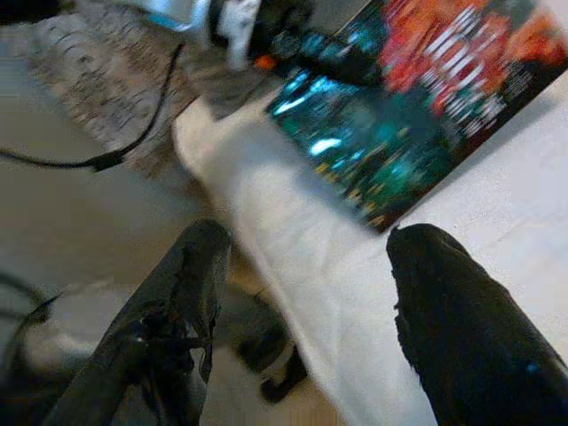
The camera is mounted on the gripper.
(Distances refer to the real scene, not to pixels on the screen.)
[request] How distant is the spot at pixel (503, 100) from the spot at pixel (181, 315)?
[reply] around 29.7 cm
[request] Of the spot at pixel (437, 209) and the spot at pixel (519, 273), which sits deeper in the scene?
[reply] the spot at pixel (437, 209)
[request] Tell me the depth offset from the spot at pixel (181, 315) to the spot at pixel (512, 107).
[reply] around 20.7 cm
